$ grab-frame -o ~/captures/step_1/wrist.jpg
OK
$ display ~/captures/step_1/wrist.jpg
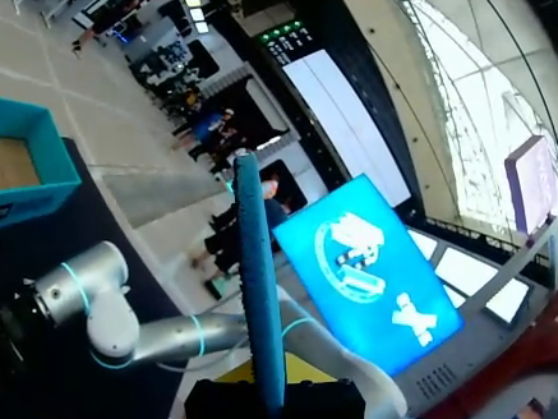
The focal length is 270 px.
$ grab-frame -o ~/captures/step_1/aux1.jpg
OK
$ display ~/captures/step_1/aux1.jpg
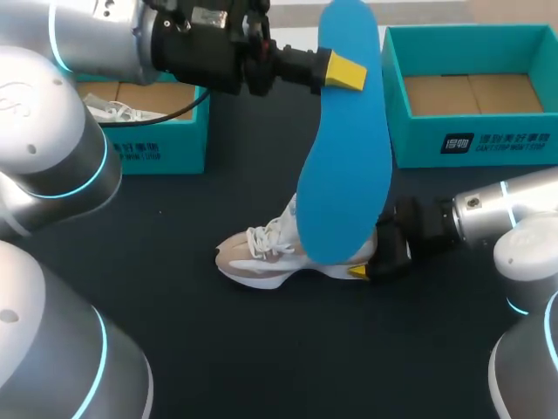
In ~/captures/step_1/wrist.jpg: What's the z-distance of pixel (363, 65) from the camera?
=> 652 centimeters
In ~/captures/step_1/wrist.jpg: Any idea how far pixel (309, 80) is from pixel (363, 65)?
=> 160 centimeters
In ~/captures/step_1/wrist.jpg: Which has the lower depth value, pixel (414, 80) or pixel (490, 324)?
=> pixel (490, 324)
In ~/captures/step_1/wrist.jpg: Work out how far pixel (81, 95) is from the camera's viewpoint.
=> 262 centimeters
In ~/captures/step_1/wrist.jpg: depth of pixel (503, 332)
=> 171 centimeters
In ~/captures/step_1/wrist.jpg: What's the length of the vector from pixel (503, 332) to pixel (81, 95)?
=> 553 centimeters
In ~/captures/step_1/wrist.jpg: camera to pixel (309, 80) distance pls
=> 722 centimeters
